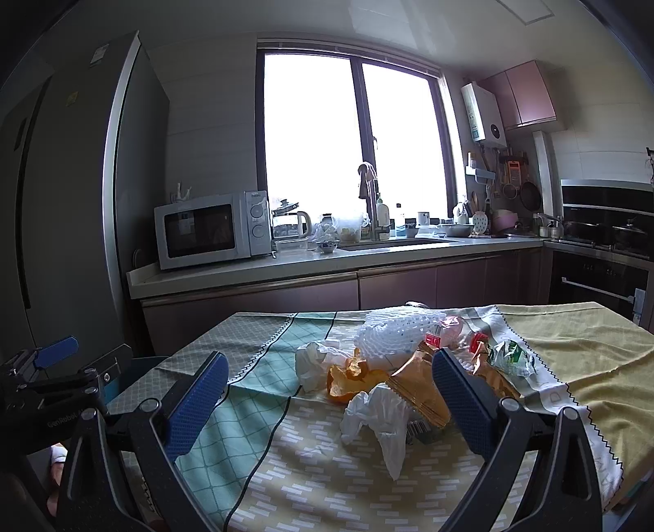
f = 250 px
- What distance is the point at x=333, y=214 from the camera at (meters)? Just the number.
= 1.333
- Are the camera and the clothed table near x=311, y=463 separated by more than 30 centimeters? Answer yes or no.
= no
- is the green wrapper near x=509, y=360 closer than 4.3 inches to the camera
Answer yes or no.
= no
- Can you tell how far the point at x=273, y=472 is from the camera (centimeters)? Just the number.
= 16.6
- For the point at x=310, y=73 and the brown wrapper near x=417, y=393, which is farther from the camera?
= point at x=310, y=73
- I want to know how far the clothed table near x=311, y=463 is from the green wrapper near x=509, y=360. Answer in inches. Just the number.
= 10.5
